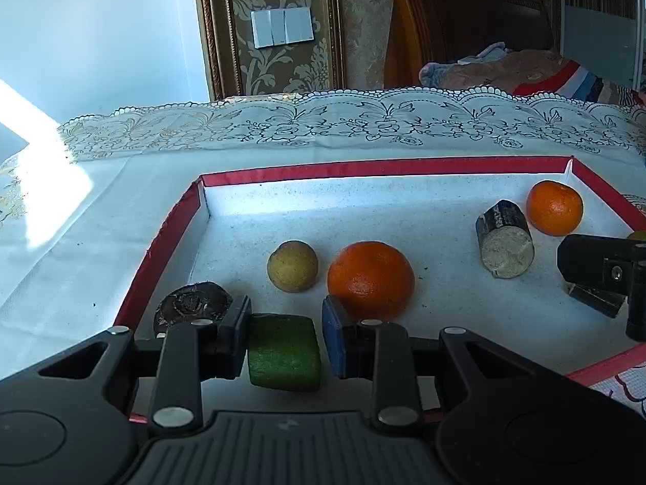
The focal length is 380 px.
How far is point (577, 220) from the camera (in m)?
0.211
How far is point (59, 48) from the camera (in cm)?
63.3
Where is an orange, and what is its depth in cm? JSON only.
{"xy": [370, 279], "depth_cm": 17.2}
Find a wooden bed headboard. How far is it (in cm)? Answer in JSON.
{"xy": [460, 20], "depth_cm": 118.8}
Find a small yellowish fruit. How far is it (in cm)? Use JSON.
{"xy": [294, 266], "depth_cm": 20.0}
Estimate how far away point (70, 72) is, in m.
0.669
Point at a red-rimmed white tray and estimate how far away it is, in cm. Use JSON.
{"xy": [383, 167], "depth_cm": 27.3}
